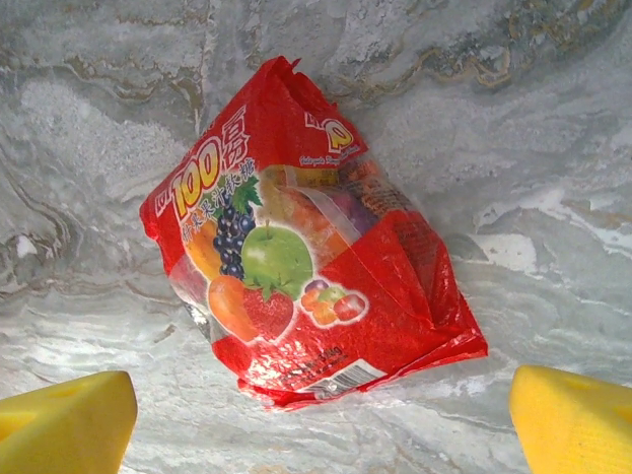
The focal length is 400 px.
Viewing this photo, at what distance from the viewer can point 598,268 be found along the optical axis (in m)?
0.201

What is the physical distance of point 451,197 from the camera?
0.722 ft

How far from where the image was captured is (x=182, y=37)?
0.863ft

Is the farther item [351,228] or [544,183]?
[544,183]

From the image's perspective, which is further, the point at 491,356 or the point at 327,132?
the point at 491,356

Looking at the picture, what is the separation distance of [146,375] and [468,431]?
228 mm

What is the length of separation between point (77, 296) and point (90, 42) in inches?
7.59

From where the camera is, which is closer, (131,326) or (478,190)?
(478,190)

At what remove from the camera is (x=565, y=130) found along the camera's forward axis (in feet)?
0.655

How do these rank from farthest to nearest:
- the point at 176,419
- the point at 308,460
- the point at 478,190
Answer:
the point at 176,419
the point at 308,460
the point at 478,190

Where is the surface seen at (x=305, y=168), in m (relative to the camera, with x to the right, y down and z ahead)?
(-0.005, -0.031, 0.181)

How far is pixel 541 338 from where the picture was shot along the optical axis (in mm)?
213

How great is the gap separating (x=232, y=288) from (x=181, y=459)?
18.7cm

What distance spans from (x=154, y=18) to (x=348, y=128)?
16.6 cm

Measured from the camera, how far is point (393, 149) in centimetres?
22.7

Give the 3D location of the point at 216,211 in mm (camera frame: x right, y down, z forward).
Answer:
(-47, -12, 188)

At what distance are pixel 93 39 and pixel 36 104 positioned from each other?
74mm

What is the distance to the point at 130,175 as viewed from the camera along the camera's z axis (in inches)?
11.28

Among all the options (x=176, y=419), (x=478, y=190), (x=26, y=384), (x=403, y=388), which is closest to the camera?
(x=478, y=190)

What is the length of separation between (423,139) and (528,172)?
5.7cm

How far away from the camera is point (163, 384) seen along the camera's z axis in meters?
0.294

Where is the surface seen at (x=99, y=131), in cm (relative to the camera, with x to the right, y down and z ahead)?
(-15.9, -7.8, 29.1)

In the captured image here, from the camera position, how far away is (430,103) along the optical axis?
0.717ft
